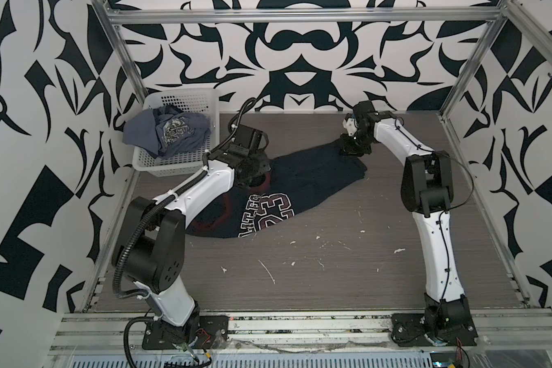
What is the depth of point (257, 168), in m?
0.834
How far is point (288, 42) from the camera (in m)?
1.050
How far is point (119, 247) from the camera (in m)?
0.484
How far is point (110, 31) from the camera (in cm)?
97.3
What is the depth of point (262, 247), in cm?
89.8
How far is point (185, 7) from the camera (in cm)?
95.2
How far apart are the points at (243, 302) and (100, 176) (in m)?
0.568
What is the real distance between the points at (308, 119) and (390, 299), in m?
0.693
